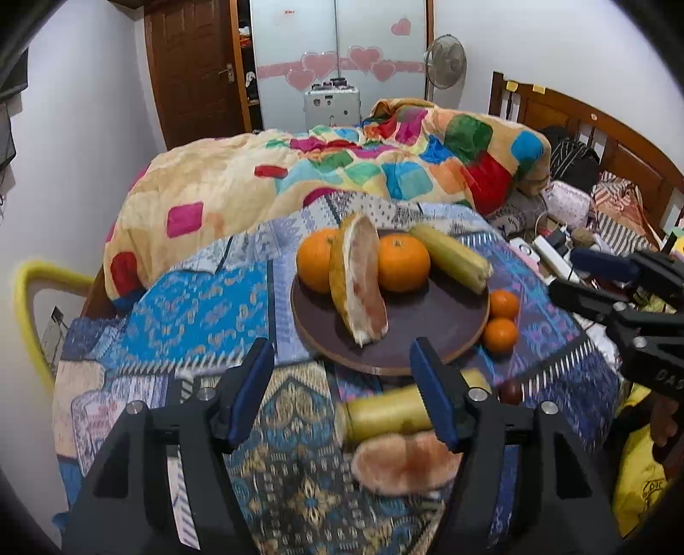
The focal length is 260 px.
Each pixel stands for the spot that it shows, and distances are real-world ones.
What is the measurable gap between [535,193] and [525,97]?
91.2 centimetres

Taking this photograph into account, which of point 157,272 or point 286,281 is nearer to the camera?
point 286,281

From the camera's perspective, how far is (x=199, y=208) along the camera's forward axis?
1.588ft

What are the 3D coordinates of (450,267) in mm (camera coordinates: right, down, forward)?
(103, -8, 237)

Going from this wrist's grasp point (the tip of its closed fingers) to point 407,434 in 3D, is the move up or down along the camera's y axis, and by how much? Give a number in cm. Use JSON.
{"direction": "down", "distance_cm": 6.7}

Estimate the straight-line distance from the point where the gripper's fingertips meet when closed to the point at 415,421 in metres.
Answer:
0.078

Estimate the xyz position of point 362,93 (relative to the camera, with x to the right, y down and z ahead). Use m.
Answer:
(0.152, -1.407, 1.679)

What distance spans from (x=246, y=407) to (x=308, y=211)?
41.0cm

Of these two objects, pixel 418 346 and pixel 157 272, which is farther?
pixel 157 272

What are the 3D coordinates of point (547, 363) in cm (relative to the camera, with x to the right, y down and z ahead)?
(19.6, 8.4, 18.5)

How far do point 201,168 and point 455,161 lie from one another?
0.671 m

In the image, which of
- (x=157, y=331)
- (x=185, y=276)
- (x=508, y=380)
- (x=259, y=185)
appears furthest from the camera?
(x=259, y=185)

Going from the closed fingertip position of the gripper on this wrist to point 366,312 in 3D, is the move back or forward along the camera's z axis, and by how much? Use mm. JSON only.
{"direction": "forward", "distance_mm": 78}

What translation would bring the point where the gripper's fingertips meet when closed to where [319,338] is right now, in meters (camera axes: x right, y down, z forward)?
(-0.019, 0.018, 0.083)

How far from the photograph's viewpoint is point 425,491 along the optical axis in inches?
4.93

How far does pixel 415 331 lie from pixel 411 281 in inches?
1.84

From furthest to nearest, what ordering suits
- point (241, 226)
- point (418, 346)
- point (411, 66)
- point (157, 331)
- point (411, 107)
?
1. point (411, 66)
2. point (411, 107)
3. point (241, 226)
4. point (157, 331)
5. point (418, 346)

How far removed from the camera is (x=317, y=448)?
16.1 cm

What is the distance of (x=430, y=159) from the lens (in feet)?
2.106

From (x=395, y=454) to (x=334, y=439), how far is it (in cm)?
5.7

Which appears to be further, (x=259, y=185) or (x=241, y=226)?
(x=259, y=185)

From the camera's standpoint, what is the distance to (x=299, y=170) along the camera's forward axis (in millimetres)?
522

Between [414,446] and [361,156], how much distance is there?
2.215ft

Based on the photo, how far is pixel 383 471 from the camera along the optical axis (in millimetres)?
120

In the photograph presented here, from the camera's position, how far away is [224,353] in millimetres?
223

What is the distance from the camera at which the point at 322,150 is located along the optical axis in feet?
2.531

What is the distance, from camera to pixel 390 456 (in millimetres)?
124
